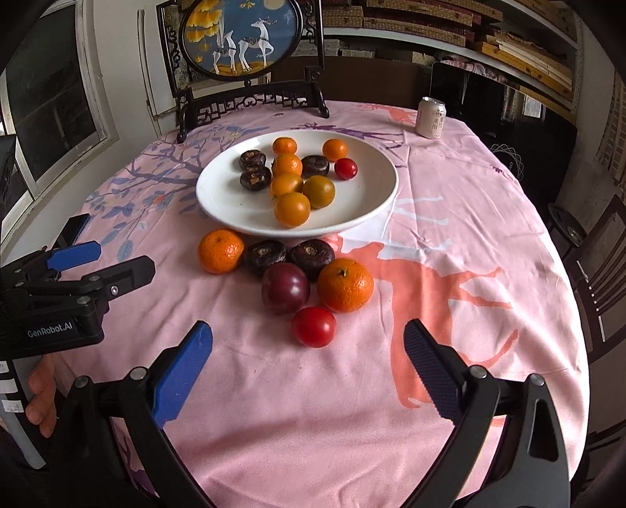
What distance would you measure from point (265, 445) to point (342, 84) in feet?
4.401

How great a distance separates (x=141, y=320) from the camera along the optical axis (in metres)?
0.185

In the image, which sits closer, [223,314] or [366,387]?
[366,387]

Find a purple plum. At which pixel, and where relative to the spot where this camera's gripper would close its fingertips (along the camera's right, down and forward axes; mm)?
[286,288], offset (-18, -12, 45)

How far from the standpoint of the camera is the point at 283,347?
6.88 inches

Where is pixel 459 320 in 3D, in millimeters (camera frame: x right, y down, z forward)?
(130, 56, 174)

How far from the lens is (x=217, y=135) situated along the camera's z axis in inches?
18.94

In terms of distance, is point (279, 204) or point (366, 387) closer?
point (366, 387)

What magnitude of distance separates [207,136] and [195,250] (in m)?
0.389

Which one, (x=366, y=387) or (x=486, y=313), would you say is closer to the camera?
(x=366, y=387)

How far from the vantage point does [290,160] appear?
280 mm

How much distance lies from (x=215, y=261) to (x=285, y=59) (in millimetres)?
562

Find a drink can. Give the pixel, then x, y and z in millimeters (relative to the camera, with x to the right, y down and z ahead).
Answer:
[431, 117], at (262, -295, 407)

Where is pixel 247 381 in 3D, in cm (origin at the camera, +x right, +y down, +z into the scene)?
(-4.6, 9.3, 15.5)

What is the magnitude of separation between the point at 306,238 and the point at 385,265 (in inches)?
3.13

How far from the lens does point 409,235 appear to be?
9.70 inches

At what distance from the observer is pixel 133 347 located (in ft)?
0.538

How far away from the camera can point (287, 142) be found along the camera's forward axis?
33.8cm

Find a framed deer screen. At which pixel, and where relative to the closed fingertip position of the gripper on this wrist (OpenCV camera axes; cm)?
(250, 59), offset (-14.8, -52.5, 30.9)

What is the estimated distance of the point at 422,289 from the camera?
199 mm

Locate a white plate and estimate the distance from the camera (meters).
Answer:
(363, 216), 0.217 meters

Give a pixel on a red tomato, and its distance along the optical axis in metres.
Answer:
(313, 326), 0.161 metres
